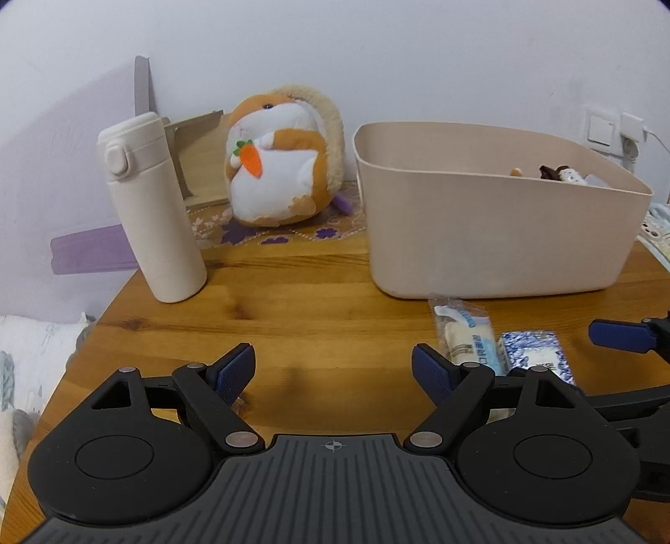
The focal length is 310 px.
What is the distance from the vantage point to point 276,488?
0.151 ft

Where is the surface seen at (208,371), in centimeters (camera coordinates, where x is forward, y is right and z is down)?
(10.1, -4.5, 3.5)

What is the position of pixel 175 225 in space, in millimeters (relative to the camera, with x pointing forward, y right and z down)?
(257, -144, -44)

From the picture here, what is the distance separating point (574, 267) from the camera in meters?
0.213

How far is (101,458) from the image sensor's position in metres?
0.044

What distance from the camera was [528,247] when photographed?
0.204 metres

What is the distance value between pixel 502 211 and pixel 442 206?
0.043m

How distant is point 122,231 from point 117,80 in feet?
0.905

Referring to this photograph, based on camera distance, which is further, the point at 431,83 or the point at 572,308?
the point at 431,83

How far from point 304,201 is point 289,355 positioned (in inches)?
7.10

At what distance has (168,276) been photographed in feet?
0.887

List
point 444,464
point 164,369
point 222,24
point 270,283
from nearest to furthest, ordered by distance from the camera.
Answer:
point 444,464 → point 164,369 → point 270,283 → point 222,24

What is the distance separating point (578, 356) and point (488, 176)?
164mm

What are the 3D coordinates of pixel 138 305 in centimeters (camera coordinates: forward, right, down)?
(28.9, -21.0, 3.4)

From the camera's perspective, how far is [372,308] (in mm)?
263

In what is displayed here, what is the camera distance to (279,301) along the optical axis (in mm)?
279

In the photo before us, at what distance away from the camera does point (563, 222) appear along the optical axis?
0.606 feet

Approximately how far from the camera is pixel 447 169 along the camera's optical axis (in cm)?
36.6

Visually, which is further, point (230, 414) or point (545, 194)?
point (545, 194)

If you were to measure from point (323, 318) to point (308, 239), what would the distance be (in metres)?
0.131

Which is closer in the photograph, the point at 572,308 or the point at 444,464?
the point at 444,464

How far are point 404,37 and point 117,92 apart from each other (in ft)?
1.569

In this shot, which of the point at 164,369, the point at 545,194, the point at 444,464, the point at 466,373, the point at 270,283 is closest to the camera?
the point at 444,464
